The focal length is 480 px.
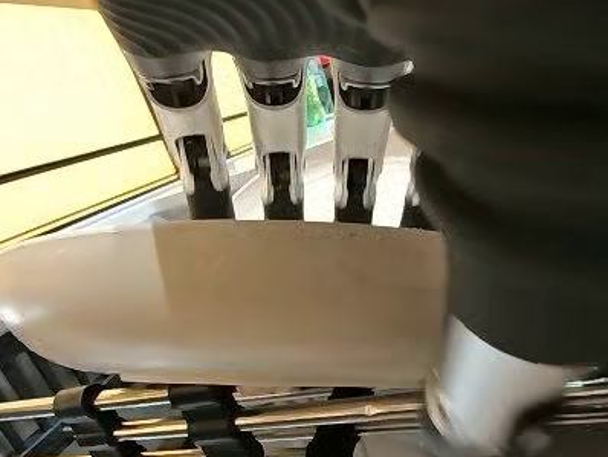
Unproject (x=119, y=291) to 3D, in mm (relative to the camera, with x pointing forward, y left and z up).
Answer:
(105, 41, -14)

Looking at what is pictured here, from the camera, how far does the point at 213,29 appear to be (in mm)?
85

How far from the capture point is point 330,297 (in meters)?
0.099

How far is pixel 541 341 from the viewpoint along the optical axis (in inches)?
2.69

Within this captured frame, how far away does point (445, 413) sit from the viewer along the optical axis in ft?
0.303

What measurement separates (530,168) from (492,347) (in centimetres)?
3.2

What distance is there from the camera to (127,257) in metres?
0.106

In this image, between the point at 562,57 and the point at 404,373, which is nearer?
the point at 562,57

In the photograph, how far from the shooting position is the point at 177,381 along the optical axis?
111mm

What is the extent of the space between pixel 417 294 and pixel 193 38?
6.3 cm

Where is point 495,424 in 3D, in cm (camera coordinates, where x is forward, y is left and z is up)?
(8.7, -3.7, -3.7)

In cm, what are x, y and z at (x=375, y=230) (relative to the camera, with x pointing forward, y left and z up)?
(10.2, -1.5, -0.1)

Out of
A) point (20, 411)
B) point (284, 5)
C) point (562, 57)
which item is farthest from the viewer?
point (20, 411)

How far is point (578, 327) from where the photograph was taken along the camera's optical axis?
0.211 feet

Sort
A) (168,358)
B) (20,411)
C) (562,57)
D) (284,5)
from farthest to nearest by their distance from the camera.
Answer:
1. (20,411)
2. (168,358)
3. (284,5)
4. (562,57)

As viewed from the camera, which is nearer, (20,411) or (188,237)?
(188,237)

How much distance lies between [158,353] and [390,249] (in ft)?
0.184

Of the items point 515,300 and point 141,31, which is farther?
point 141,31

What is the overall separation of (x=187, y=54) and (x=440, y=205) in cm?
6.1

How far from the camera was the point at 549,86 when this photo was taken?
5.1 cm

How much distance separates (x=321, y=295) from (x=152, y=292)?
3.7cm

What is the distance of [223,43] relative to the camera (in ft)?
0.295

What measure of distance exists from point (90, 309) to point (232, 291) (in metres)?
0.034
